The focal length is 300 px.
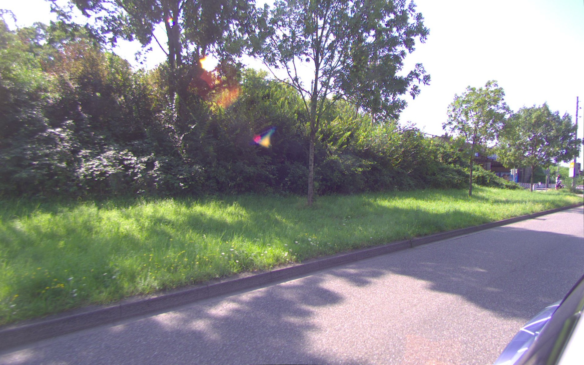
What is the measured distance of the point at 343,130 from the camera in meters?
17.2

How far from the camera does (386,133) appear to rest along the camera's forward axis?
1796 cm

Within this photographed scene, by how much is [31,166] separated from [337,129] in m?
12.8

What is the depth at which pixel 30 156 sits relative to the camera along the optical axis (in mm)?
8382

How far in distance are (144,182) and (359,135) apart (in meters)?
12.3

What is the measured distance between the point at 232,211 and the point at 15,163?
650cm

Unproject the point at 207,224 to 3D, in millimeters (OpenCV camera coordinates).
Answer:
(-1938, 1035, 7234)

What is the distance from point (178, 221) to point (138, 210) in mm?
1926

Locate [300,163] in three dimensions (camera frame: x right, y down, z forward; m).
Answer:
(0.62, -0.75, 14.77)

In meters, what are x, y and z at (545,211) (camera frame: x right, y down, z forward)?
(12.43, 1.50, 14.57)

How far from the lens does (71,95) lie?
11.6 m

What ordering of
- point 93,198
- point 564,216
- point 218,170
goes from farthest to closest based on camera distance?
point 564,216 > point 218,170 > point 93,198

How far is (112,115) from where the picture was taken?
12909mm

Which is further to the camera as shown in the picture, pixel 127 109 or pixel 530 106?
pixel 530 106

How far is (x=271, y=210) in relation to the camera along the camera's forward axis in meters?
9.47

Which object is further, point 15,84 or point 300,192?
point 300,192

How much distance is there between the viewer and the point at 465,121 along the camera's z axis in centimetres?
2059

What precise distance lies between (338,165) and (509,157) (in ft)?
77.0

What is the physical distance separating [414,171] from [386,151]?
4.73 m

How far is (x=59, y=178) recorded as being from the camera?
8484 mm

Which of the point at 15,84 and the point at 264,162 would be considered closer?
the point at 15,84

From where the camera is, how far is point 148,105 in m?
12.9

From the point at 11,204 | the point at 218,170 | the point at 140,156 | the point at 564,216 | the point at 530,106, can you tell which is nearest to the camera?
the point at 11,204
